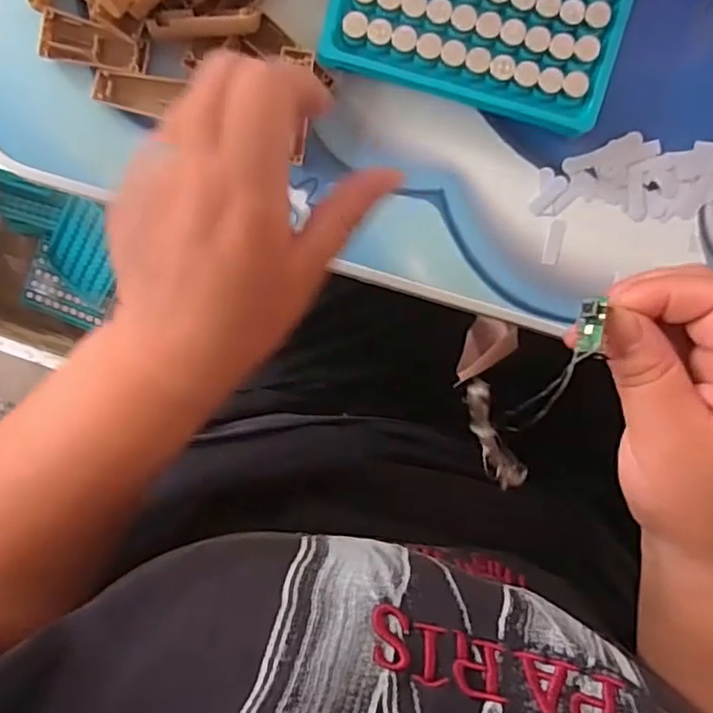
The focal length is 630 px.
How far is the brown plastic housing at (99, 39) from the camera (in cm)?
30.4
